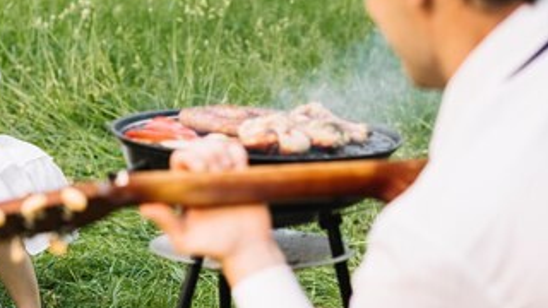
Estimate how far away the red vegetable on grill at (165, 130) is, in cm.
269.1
